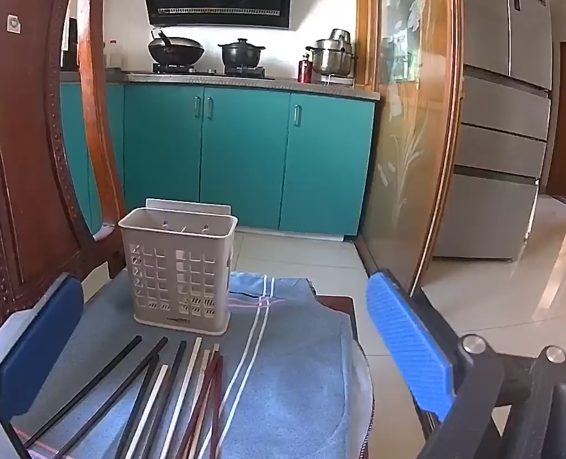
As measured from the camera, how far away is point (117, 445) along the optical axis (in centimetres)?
26.0

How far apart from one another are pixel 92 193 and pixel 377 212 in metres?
1.284

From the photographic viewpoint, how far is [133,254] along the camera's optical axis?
406mm

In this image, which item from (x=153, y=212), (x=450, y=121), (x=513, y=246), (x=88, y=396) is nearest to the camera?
(x=88, y=396)

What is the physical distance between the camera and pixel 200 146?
1.603 meters

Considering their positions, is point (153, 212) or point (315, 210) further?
point (315, 210)

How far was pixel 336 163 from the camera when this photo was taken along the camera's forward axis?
1653 millimetres

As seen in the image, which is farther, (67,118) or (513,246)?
(513,246)

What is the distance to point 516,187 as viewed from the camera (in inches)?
60.33

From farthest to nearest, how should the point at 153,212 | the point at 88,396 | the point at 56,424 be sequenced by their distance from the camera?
1. the point at 153,212
2. the point at 88,396
3. the point at 56,424

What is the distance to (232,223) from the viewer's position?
444 millimetres

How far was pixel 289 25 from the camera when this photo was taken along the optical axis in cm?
181.5

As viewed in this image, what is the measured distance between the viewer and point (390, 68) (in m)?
1.407

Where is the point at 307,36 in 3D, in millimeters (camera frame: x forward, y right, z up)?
(1845, 187, 1161)

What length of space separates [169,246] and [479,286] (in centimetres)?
158.5

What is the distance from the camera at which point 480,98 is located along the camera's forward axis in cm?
137.4

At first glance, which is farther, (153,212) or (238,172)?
(238,172)

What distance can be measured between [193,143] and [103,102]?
1174 millimetres

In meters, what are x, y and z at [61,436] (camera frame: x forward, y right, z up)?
(0.245, -0.206, -0.224)

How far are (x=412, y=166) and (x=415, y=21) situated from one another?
1.829 ft

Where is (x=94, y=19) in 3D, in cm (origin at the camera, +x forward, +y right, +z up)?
(40.0, -28.9, 32.6)

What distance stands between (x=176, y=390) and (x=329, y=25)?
6.894 ft

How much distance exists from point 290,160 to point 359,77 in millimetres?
716
